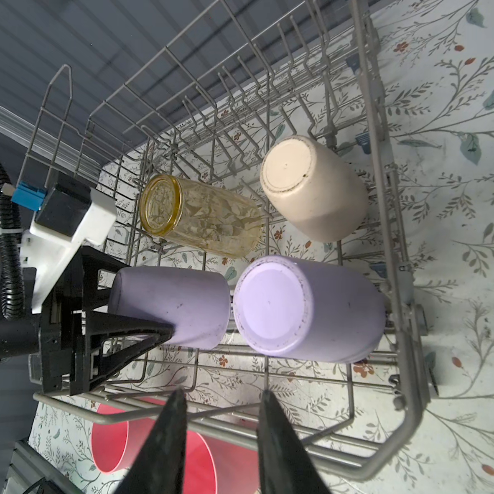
### In image pixel coordinates, with x growing rightward, does the lilac cup seen at [173, 303] have a larger x value than the beige cup seen at [312, 186]?
no

### If this photo were rotated 180 degrees, which would then sit nearer the top edge, the lilac cup seen at [173, 303] or the beige cup seen at [312, 186]?
the lilac cup

### After mirroring the image left-to-right, would the beige cup seen at [312, 186] sit to the left or right of the lilac cup seen at [173, 303]?
left

